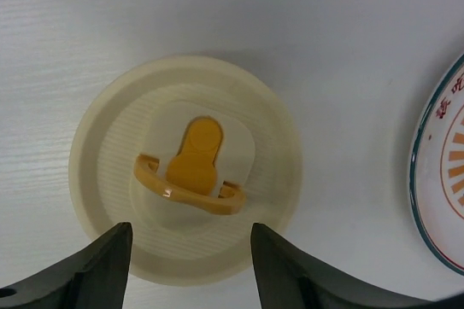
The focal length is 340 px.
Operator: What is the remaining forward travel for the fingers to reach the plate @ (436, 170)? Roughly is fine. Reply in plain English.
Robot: Along the gripper's pointing direction, the plate @ (436, 170) lies ahead of the fingertips by 9cm.
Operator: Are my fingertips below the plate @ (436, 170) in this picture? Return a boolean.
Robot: True.
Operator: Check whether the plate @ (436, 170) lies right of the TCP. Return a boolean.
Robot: True
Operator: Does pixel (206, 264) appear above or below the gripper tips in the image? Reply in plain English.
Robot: Pixel (206, 264) appears below the gripper tips in the image.
